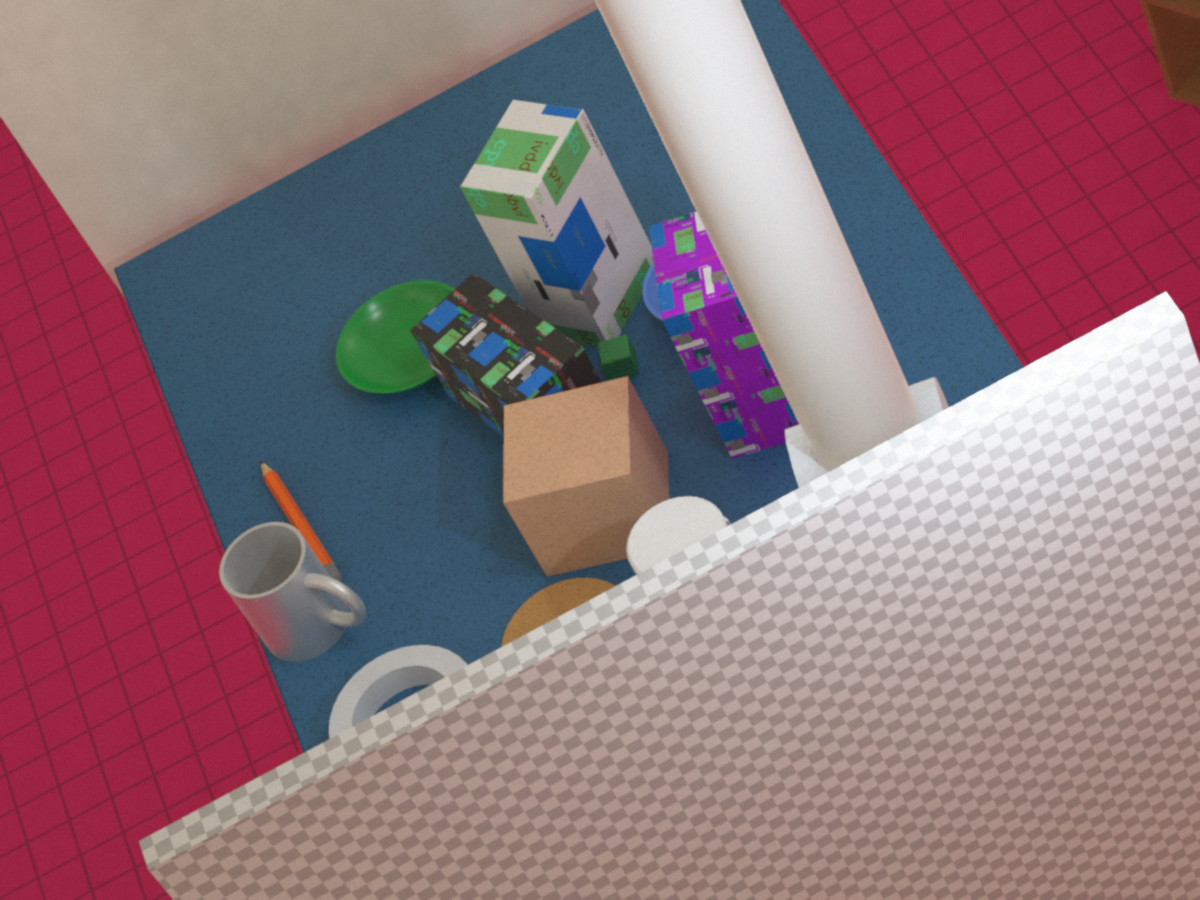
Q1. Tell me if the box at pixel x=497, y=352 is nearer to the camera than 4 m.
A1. Yes

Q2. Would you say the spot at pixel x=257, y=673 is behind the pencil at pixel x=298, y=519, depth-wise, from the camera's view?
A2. Yes

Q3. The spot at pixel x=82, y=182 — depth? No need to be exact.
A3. About 2.8 m

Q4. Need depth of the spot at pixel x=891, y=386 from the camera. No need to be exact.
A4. About 2.1 m

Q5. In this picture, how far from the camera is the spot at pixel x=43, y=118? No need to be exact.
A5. About 2.7 m

